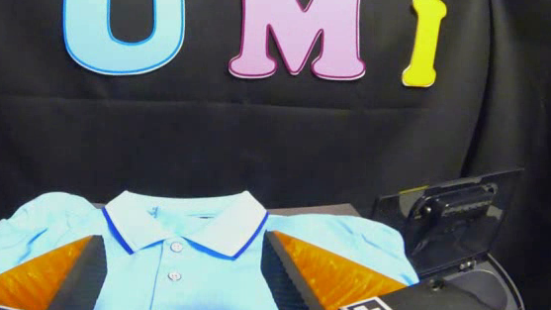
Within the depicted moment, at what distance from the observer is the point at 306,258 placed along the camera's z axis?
5.26 inches

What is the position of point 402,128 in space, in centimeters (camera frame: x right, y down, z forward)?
(38.8, -7.5, 93.1)

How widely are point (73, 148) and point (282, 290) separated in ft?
2.44

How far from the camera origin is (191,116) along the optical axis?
2.427 feet

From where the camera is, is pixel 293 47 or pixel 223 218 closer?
pixel 223 218

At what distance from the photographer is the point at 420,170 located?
101.5 cm

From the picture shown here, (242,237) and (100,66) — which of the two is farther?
(100,66)

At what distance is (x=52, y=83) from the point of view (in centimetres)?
60.3

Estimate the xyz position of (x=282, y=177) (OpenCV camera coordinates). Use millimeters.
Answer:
(21, 70, 874)

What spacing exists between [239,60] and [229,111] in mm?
140

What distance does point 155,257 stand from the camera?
0.23 meters

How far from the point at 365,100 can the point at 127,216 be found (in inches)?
28.94

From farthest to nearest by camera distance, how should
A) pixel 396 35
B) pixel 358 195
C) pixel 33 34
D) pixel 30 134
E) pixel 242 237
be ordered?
1. pixel 358 195
2. pixel 396 35
3. pixel 30 134
4. pixel 33 34
5. pixel 242 237

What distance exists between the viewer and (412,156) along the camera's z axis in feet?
3.22

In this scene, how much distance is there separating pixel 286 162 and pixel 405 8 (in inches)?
23.83

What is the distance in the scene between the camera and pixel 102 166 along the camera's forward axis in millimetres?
720

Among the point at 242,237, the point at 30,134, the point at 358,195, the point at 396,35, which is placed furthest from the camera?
the point at 358,195

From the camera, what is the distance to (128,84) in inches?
26.11

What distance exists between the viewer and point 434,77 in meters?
0.91

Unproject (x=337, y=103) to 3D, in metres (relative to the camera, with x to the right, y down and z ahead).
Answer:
(0.168, -0.147, 0.839)

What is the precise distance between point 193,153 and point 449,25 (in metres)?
0.91

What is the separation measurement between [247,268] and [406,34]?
85.9 cm

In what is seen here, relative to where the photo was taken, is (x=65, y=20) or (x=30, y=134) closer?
(x=65, y=20)
